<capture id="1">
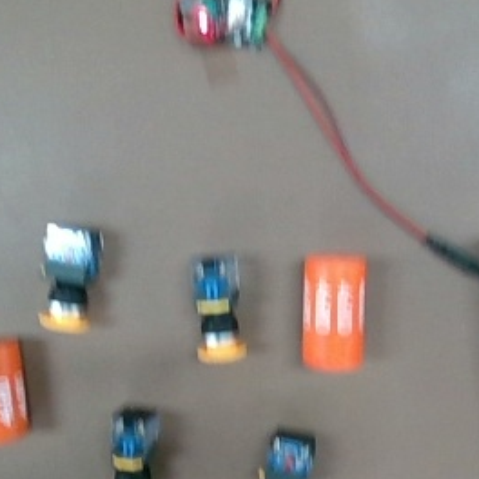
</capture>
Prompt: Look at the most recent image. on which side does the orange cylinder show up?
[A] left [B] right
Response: [B]

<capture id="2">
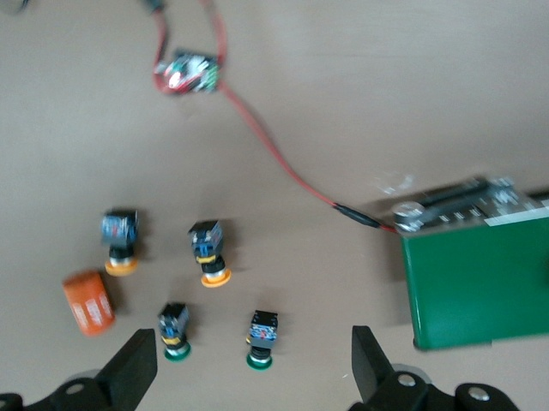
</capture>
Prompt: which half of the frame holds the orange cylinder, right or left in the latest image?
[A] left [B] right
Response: [A]

